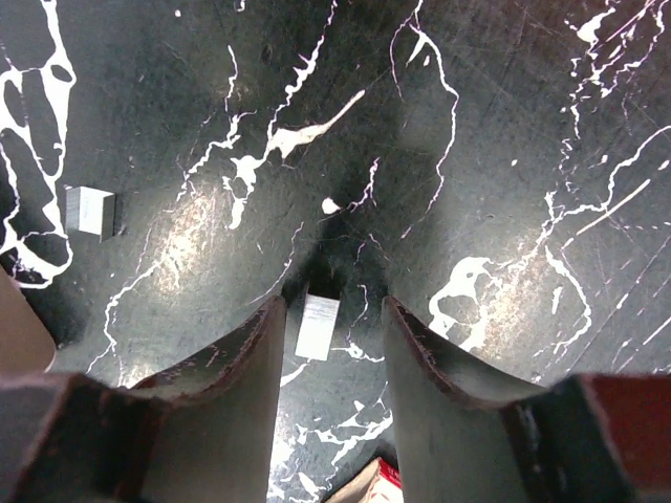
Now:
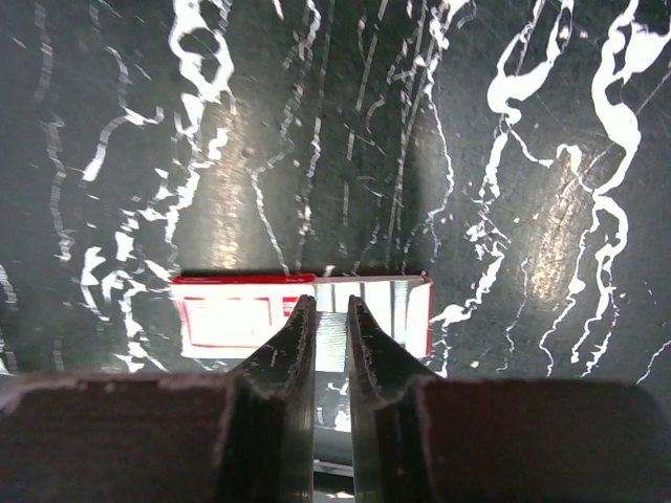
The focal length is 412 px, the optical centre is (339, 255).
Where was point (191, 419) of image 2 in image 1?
on the gripper
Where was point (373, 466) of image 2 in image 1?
on the gripper
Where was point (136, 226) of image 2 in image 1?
[304, 442]
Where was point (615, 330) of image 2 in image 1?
out of view
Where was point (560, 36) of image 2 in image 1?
out of view
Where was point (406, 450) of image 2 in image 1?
on the gripper
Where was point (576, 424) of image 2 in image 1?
on the gripper
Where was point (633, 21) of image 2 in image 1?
out of view
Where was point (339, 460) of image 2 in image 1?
out of view
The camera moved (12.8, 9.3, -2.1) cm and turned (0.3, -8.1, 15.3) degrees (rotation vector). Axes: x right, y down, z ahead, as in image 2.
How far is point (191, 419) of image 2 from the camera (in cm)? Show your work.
Match in image 1: it moves with the camera, so can't triangulate
Estimated depth ≈ 3.2 cm
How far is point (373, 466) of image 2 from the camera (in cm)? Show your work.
Match in image 1: it moves with the camera, so can't triangulate
Estimated depth ≈ 6.1 cm
